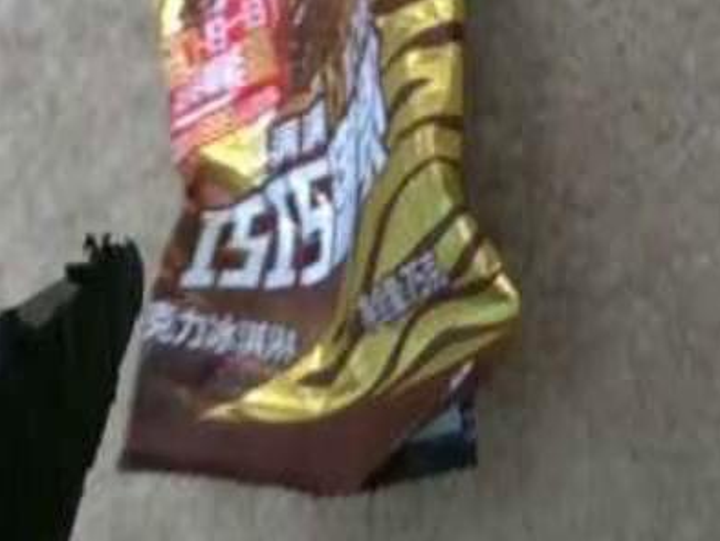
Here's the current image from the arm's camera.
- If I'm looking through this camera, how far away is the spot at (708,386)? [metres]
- ~0.143 m
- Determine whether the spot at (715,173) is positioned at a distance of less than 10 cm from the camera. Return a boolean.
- false
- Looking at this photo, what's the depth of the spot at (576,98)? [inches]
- ~6.1 in
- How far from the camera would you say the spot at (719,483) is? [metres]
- ~0.142 m
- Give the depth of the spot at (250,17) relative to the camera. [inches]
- ~7.1 in
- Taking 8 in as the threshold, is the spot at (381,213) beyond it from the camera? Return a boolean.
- false
